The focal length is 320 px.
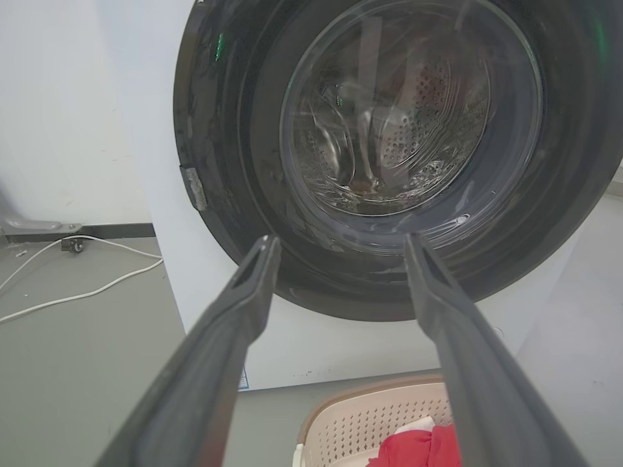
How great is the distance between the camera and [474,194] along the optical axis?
16.40 inches

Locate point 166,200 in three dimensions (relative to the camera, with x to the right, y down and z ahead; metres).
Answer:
(-0.161, -0.037, 0.376)

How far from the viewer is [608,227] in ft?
3.409

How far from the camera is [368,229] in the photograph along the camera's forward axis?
0.446 meters

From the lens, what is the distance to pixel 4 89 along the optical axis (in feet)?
2.789

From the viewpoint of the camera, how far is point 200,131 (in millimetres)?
314

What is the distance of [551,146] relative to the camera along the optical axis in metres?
0.339

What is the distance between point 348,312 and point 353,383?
23.7cm

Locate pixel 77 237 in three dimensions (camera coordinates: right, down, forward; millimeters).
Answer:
(-738, 13, 1081)

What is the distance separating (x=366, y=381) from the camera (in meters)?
0.601

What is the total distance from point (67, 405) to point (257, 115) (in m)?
0.677

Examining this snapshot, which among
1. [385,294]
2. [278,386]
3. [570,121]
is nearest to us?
[570,121]

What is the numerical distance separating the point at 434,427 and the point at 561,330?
0.466 meters

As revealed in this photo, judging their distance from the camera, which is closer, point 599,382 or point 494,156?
point 494,156

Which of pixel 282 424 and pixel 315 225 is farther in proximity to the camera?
pixel 282 424

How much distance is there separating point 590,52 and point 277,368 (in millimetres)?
610

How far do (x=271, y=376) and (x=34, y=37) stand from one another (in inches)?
37.91

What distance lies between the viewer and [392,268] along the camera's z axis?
0.436m

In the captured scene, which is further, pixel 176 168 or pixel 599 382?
pixel 599 382

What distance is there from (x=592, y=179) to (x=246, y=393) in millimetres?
657

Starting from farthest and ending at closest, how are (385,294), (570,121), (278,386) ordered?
(278,386)
(385,294)
(570,121)

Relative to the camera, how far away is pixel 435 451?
428mm

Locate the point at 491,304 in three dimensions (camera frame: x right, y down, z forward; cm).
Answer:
(31.0, 12.4, 52.0)
